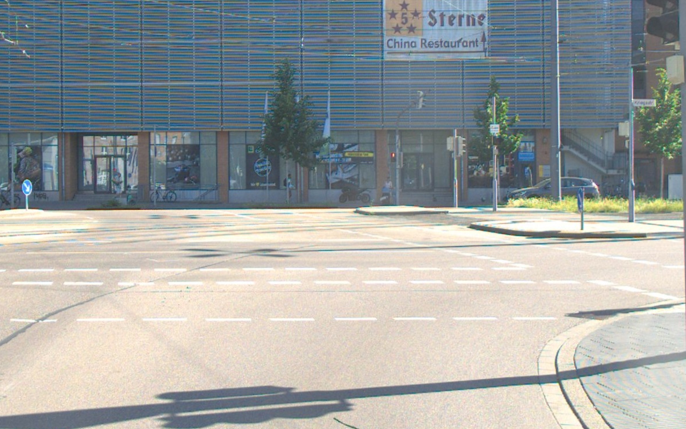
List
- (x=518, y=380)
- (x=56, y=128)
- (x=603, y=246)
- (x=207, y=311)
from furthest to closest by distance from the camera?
(x=56, y=128)
(x=603, y=246)
(x=207, y=311)
(x=518, y=380)

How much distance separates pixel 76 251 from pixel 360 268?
228 inches

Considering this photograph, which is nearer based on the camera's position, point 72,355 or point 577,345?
point 72,355

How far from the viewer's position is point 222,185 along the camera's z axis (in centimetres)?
6267

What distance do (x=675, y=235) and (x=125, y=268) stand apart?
1414 cm

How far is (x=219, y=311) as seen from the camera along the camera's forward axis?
34.6ft

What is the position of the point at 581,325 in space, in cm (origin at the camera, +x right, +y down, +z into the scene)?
(255, 113, 1030)

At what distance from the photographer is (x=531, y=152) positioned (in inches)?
2516

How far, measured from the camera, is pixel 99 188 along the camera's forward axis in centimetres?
6429

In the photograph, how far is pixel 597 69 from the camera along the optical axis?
63.3 m

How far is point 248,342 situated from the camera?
8.70 m

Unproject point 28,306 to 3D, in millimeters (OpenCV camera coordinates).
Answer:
(-3586, 1001, 10509)

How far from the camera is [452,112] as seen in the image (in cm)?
6290

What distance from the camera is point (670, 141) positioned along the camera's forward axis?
56064 millimetres

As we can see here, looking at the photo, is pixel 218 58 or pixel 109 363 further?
pixel 218 58

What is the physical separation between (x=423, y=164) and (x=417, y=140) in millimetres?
1691

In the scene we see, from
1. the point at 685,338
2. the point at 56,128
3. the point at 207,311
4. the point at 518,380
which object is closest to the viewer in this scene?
the point at 518,380

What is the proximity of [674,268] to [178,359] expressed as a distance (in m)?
10.5

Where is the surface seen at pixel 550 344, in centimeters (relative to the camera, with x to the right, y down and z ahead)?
(197, 118, 919)

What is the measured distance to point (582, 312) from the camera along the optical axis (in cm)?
1117

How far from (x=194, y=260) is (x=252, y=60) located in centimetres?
4725

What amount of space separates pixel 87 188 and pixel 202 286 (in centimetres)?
5416
